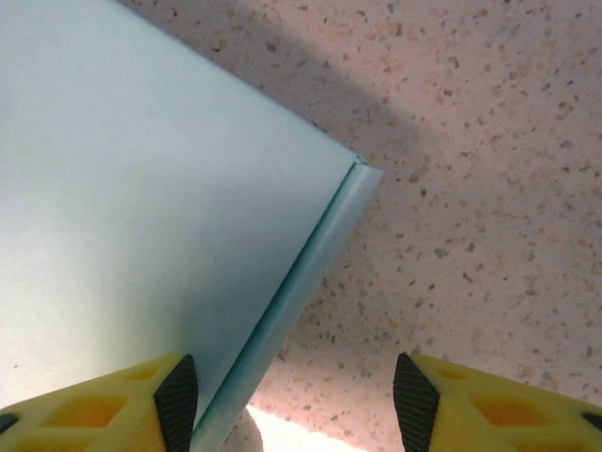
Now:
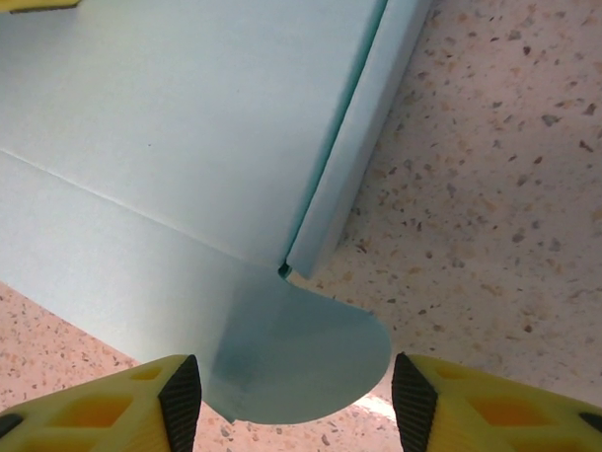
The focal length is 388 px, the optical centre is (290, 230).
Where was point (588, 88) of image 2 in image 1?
[469, 229]
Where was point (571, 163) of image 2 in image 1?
[457, 290]
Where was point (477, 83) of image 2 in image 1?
[384, 215]
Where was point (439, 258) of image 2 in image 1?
[350, 368]
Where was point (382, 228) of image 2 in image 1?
[299, 339]
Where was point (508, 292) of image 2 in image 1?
hidden
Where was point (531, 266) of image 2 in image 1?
hidden
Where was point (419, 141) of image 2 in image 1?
[335, 262]
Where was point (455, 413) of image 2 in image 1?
on the gripper
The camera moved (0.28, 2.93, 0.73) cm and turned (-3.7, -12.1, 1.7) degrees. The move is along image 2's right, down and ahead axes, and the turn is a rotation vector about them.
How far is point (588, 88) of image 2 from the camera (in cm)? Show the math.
Match in image 1: (469, 229)
Lens distortion: small
With the camera's turn undone = (469, 229) rotated by (3.7, 12.1, -1.7) degrees = (581, 195)
Parallax in y = 195 - 88 = 107 px
Pixels from centre = 195 - 230 = -35 px
Depth = (focal length * move down - pixels from centre * move ahead) / parallax = (388 * 2.93 - (-35) * 0.73) / 107 = (1136.84 - (-25.55)) / 107 = 1162.39 / 107 = 10.9 cm
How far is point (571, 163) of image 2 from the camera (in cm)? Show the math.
Match in image 1: (457, 290)
Lens distortion: small
With the camera's turn undone = (457, 290) rotated by (3.7, 12.1, -1.7) degrees = (565, 264)
Parallax in y = 264 - 163 = 101 px
Pixels from centre = 264 - 230 = 34 px
Depth = (focal length * move down - pixels from centre * move ahead) / parallax = (388 * 2.93 - 34 * 0.73) / 101 = (1136.84 - 24.82) / 101 = 1112.02 / 101 = 11.0 cm
